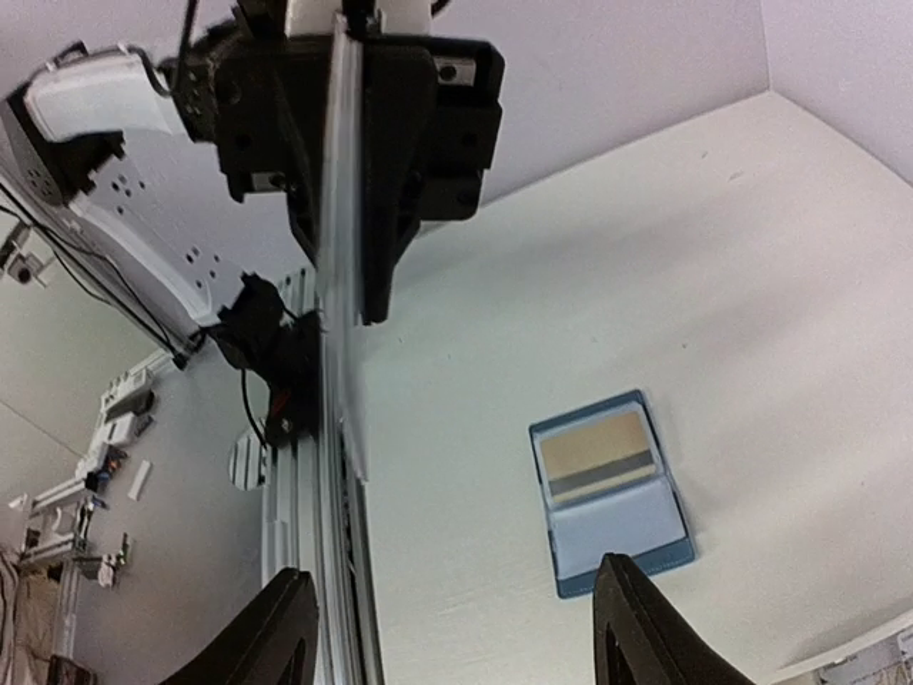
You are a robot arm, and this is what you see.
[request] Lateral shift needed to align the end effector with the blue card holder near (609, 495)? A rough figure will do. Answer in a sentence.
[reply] For the fingers to line up with the blue card holder, the hand should shift 128 millimeters right.
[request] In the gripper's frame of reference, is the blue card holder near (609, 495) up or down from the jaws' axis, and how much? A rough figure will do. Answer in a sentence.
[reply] The gripper's vertical error to the blue card holder near (609, 495), expressed in its own frame, is 172 millimeters down.
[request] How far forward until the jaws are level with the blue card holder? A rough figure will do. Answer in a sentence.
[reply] Only counting the approach direction, the blue card holder is forward of the fingertip plane by 200 millimeters.
